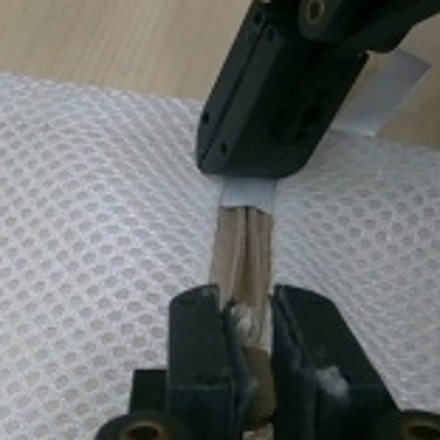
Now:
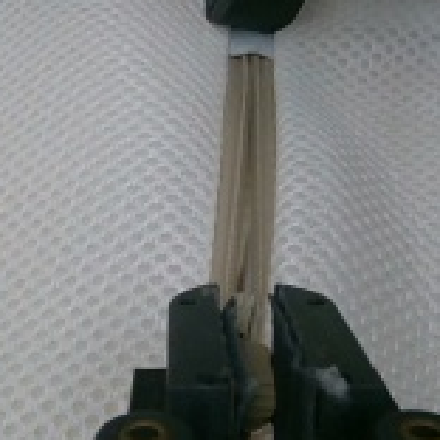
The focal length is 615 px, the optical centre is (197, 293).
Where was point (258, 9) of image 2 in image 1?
[259, 160]
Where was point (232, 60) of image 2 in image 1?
[225, 212]
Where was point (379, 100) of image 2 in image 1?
[396, 281]
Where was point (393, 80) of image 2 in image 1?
[414, 257]
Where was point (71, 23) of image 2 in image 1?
[43, 153]
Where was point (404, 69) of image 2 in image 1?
[428, 243]
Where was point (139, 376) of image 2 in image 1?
on the gripper
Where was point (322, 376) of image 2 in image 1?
on the gripper
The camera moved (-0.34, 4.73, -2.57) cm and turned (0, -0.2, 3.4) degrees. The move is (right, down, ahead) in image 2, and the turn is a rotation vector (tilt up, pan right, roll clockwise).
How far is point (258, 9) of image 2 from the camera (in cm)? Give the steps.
Match in image 1: (259, 160)
Lens distortion: small
Without the rotation = (259, 160) rotated by (0, 0.2, -3.4) degrees = (253, 156)
Shift in y = 156 − 9 = 147 px
Pixels from centre = 156 − 293 = -137 px
Depth = (focal length × move down − pixels from centre × move ahead) ÷ shift = (615 × 4.73 − (-137) × (-2.57)) ÷ 147 = (2908.95 − 352.09) ÷ 147 = 2556.86 ÷ 147 = 17.4 cm
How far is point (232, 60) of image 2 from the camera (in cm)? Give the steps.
Match in image 1: (225, 212)
Lens distortion: small
Without the rotation = (225, 212) rotated by (0, 0.2, -3.4) degrees = (222, 210)
Shift in y = 210 − 60 = 150 px
Pixels from centre = 210 − 293 = -83 px
Depth = (focal length × move down − pixels from centre × move ahead) ÷ shift = (615 × 4.73 − (-83) × (-2.57)) ÷ 150 = (2908.95 − 213.31) ÷ 150 = 2695.64 ÷ 150 = 18.0 cm
